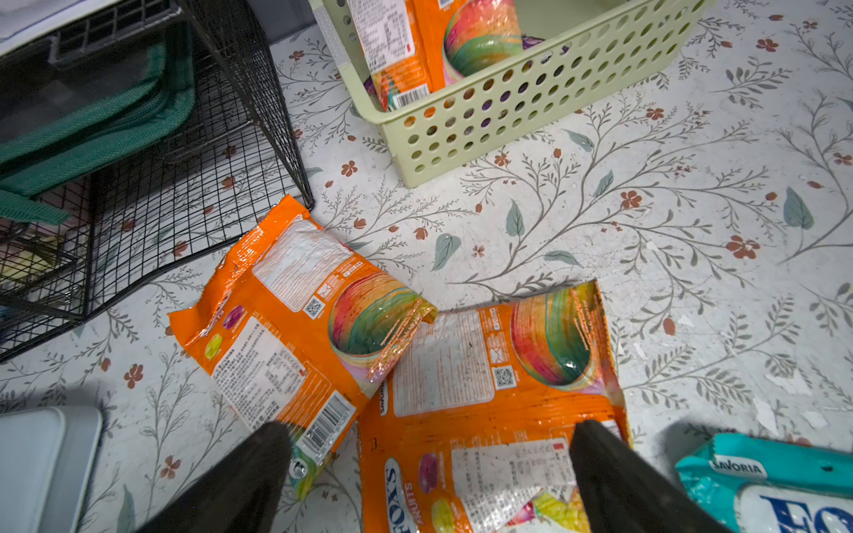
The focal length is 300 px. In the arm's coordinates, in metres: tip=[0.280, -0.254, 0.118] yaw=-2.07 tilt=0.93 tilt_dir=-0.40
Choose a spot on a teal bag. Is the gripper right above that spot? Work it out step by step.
Teal bag: pixel (765, 485)
Going straight down, the gripper lands at: (445, 428)
Offset right in the picture ≈ 0.157 m
Offset up in the picture ≈ -0.024 m
Picture right, in the arm's axes = (cos(yaw), sin(yaw)) = (cos(-2.07), sin(-2.07)) = (-0.479, -0.878)
Picture up, in the arm's axes = (-sin(yaw), cos(yaw)) = (0.878, -0.479)
Move = offset right × picture right + offset up × picture up = 0.157 × (-0.479, -0.878) + (-0.024) × (0.878, -0.479) = (-0.096, -0.126) m
Goal = tip + move = (0.280, -0.254) + (-0.096, -0.126) = (0.184, -0.380) m
Distance to move = √((-0.096)² + (-0.126)²) = 0.158 m
Lined up (within 0.02 m)? 0.158 ≥ 0.02, so no
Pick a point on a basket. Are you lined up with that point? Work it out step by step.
Basket: pixel (620, 41)
Going straight down, the gripper lands at: (445, 428)
Offset right in the picture ≈ 0.140 m
Offset up in the picture ≈ 0.242 m
Picture right, in the arm's axes = (cos(yaw), sin(yaw)) = (cos(-2.07), sin(-2.07)) = (-0.479, -0.878)
Picture up, in the arm's axes = (-sin(yaw), cos(yaw)) = (0.878, -0.479)
Move = offset right × picture right + offset up × picture up = 0.140 × (-0.479, -0.878) + 0.242 × (0.878, -0.479) = (0.145, -0.239) m
Goal = tip + move = (0.280, -0.254) + (0.145, -0.239) = (0.425, -0.493) m
Distance to move = √(0.145² + (-0.239)²) = 0.280 m
Lined up (within 0.02 m)? 0.280 ≥ 0.02, so no
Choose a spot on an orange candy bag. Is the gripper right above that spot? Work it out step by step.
Orange candy bag: pixel (300, 324)
Going straight down, the gripper lands at: (445, 428)
Offset right in the picture ≈ -0.096 m
Offset up in the picture ≈ 0.058 m
Picture right, in the arm's axes = (cos(yaw), sin(yaw)) = (cos(-2.07), sin(-2.07)) = (-0.479, -0.878)
Picture up, in the arm's axes = (-sin(yaw), cos(yaw)) = (0.878, -0.479)
Move = offset right × picture right + offset up × picture up = -0.096 × (-0.479, -0.878) + 0.058 × (0.878, -0.479) = (0.097, 0.057) m
Goal = tip + move = (0.280, -0.254) + (0.097, 0.057) = (0.377, -0.197) m
Distance to move = √(0.097² + 0.057²) = 0.113 m
Lined up (within 0.02 m)? 0.113 ≥ 0.02, so no
